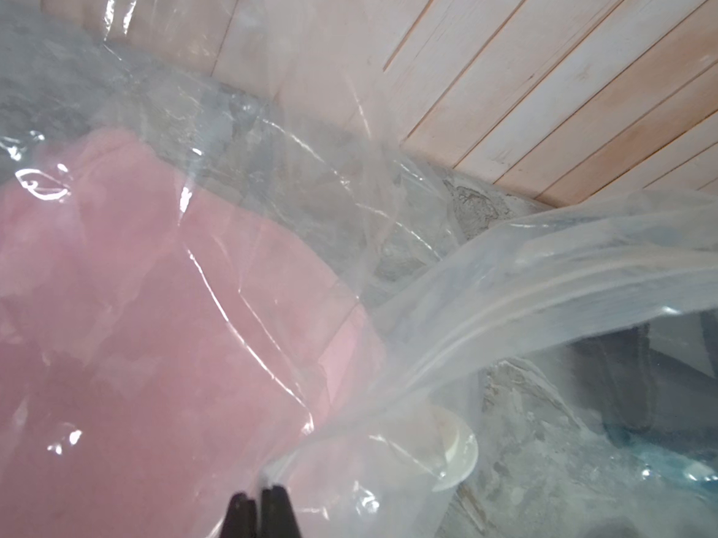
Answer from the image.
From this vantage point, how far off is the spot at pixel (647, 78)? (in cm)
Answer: Somewhere near 44.8 centimeters.
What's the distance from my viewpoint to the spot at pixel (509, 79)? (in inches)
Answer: Maybe 16.3 inches.
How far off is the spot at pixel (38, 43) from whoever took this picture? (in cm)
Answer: Approximately 23.3 centimeters.
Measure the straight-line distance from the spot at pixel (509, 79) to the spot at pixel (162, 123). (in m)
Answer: Around 0.310 meters, point to point.
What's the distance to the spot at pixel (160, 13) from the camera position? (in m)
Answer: Looks like 0.282 meters.
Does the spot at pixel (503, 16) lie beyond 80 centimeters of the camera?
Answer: No.
